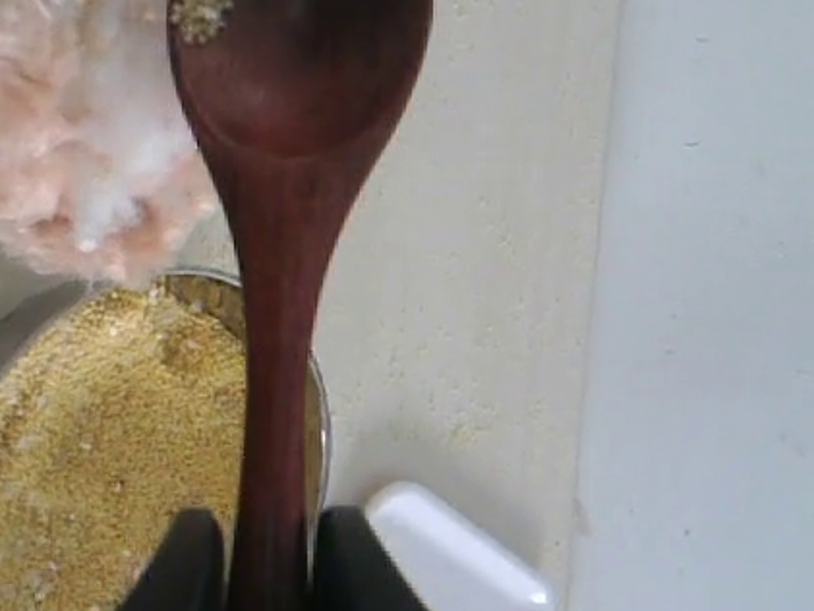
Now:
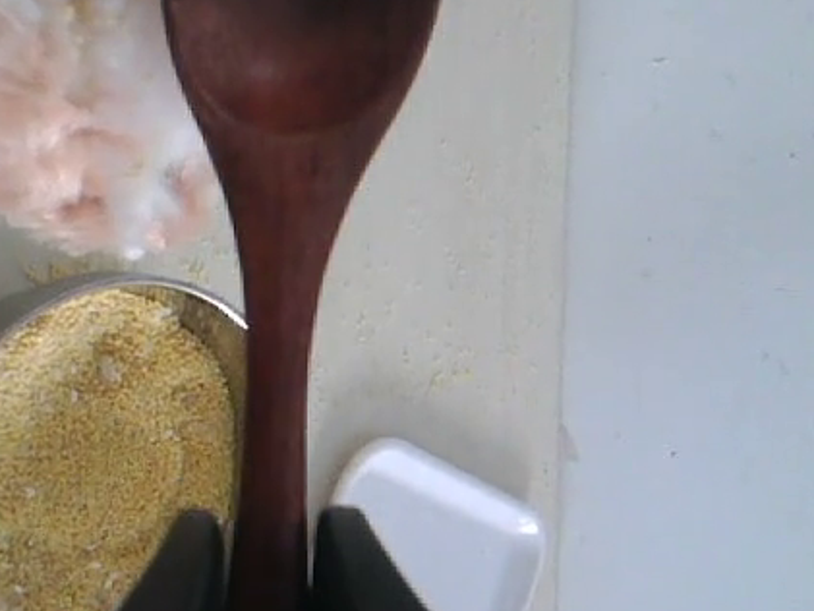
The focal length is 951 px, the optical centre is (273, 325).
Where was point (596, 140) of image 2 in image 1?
[626, 218]
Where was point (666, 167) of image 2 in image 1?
[693, 247]
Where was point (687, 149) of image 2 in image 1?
[715, 231]
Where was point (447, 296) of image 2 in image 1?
[475, 351]
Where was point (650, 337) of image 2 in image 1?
[670, 413]
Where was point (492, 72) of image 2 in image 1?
[531, 142]
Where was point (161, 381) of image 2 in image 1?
[206, 381]
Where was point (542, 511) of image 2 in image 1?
[552, 582]
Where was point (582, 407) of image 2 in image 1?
[599, 480]
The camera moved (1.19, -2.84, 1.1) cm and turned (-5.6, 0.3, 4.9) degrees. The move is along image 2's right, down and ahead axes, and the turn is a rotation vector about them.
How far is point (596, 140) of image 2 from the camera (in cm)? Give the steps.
Match in image 1: (626, 218)
Lens distortion: small
Without the rotation = (626, 218) rotated by (5.6, -0.3, -4.9) degrees = (612, 93)
Shift in y = 93 − 140 = -47 px
Pixels from centre = 93 − 325 = -232 px
Depth = (focal length × move down − pixels from centre × move ahead) ÷ shift = (951 × (-2.84) − (-232) × 1.1) ÷ (-47) = (-2700.84 − (-255.2)) ÷ (-47) = -2445.64 ÷ (-47) = 52.0 cm
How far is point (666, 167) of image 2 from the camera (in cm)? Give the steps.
Match in image 1: (693, 247)
Lens distortion: small
Without the rotation = (693, 247) rotated by (5.6, -0.3, -4.9) degrees = (681, 117)
Shift in y = 117 − 167 = -50 px
Pixels from centre = 117 − 325 = -208 px
Depth = (focal length × move down − pixels from centre × move ahead) ÷ shift = (951 × (-2.84) − (-208) × 1.1) ÷ (-50) = (-2700.84 − (-228.8)) ÷ (-50) = -2472.04 ÷ (-50) = 49.4 cm
